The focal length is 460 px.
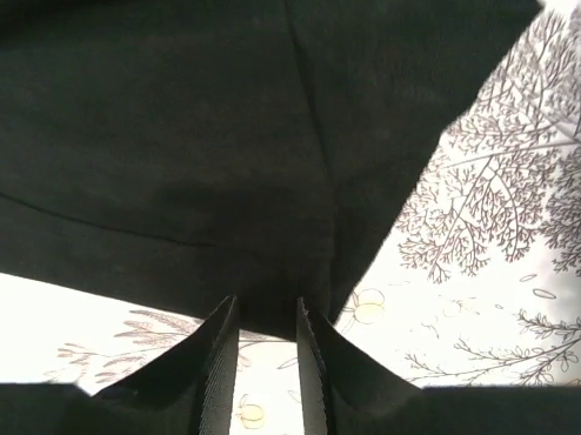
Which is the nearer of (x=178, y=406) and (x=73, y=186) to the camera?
(x=178, y=406)

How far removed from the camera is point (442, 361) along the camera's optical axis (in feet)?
0.584

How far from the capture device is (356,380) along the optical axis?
8.1 centimetres

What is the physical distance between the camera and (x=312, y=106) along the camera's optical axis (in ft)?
0.473

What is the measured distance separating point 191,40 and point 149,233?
0.067m

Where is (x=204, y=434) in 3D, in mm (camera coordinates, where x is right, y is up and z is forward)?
(-14, -35, 72)

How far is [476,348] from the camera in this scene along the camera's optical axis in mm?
176

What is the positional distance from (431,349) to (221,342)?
10.5 centimetres

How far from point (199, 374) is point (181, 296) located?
90mm

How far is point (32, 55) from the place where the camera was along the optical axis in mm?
137

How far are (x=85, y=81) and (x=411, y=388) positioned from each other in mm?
125

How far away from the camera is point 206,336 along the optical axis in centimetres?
10.5

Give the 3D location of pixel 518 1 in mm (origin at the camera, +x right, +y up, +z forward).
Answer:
(64, 61, 137)

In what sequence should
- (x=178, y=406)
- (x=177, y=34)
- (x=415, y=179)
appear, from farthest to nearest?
(x=415, y=179)
(x=177, y=34)
(x=178, y=406)

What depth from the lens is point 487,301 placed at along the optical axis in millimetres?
169

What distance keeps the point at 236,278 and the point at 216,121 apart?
0.057m

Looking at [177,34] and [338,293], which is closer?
[177,34]

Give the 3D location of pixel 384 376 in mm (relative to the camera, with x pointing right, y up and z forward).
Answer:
(17, -29, 83)

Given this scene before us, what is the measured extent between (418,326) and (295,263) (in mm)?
53

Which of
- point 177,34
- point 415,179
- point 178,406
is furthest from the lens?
point 415,179

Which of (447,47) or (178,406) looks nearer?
(178,406)

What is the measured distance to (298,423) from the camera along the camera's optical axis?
0.619ft

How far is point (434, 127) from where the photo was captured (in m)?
0.149
